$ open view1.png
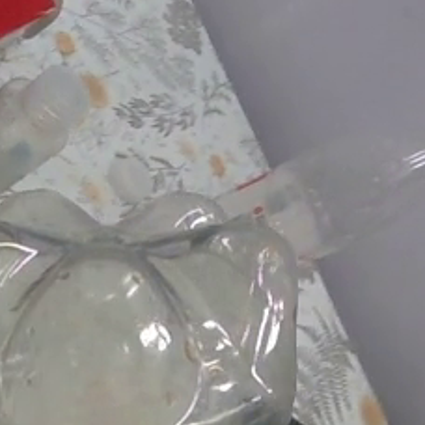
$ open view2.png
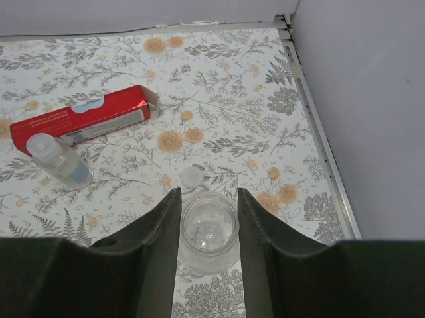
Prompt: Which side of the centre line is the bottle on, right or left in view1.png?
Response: left

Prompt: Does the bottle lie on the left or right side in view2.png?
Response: left

